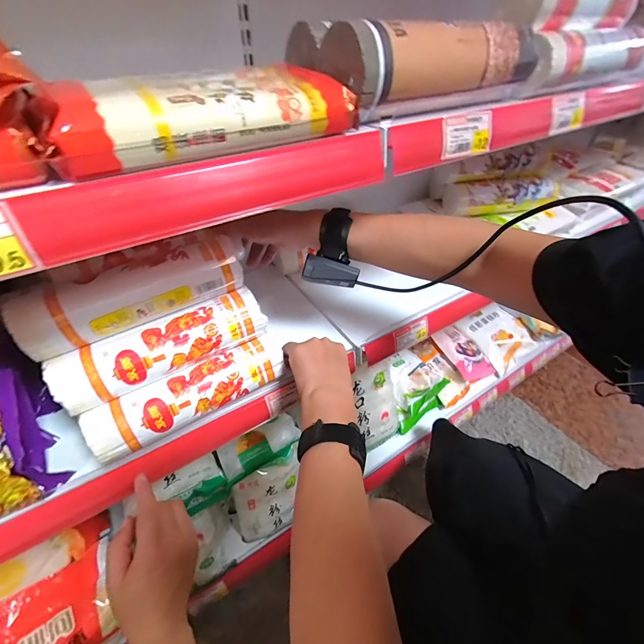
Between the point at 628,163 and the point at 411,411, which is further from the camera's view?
the point at 628,163

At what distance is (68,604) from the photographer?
47.6 cm

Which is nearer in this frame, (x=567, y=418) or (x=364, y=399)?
(x=364, y=399)

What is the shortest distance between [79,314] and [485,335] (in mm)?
935

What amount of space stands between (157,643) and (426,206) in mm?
803

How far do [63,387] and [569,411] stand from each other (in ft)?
3.770

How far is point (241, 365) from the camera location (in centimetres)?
40.9

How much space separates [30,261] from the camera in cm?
20.5

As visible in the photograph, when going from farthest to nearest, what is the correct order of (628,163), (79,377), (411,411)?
(628,163)
(411,411)
(79,377)

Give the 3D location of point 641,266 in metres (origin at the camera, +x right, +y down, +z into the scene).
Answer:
(0.202, -0.035, 0.212)

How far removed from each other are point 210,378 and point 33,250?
223 millimetres

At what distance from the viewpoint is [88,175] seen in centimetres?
20.8

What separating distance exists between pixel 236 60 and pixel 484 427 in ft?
3.187

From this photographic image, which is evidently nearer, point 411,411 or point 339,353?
point 339,353

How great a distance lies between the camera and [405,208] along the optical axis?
0.766 metres

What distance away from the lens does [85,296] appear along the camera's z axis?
33.6 cm

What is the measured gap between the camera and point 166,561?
32.9 cm

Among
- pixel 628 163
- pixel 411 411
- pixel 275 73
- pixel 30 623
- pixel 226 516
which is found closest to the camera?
pixel 275 73

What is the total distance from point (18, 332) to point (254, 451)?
1.205ft

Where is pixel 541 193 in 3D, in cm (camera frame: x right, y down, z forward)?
(45.1, -26.4, 69.0)

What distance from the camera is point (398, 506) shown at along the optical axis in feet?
1.611

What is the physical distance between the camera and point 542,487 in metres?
0.493

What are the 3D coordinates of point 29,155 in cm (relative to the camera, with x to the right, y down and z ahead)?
(-16.7, -9.5, 19.1)
